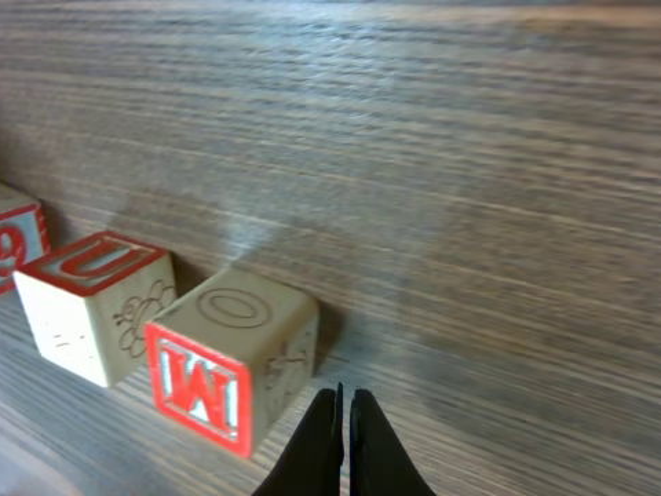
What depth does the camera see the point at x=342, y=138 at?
9.5cm.
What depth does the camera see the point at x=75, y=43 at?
11.9cm.
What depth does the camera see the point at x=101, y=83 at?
12.1cm.
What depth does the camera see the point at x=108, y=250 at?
13.5cm.
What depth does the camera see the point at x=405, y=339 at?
10.8cm.
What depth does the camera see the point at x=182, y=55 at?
10.5cm.
